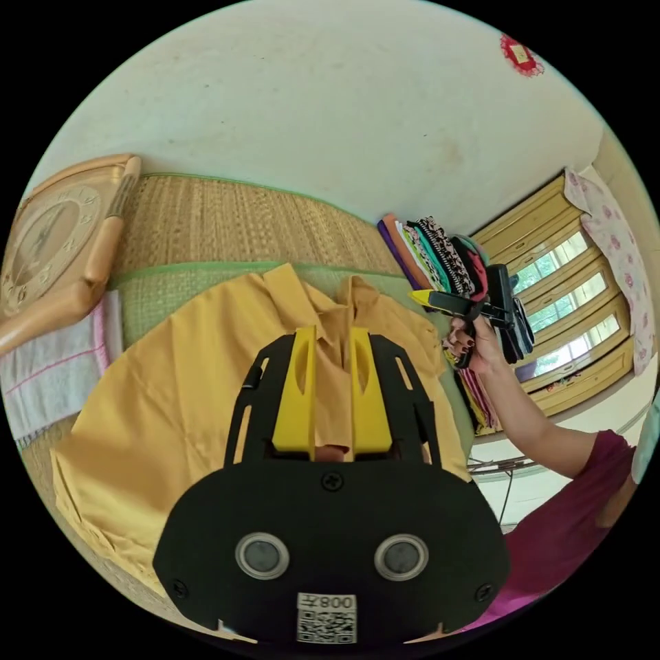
Check: the spot at column 243, row 365 nearer than 400 mm to camera? Answer yes or no.
Yes
Check: the spot at column 232, row 183 nearer than 300 mm to camera? Answer yes or no.
No
Check: the spot at column 405, row 241 nearer than 1000 mm to camera? Answer yes or no.
Yes
Check: the spot at column 315, row 298 nearer than 900 mm to camera? Answer yes or no.
Yes
Check: the spot at column 375, row 187 nearer than 300 mm to camera? Answer yes or no.
No
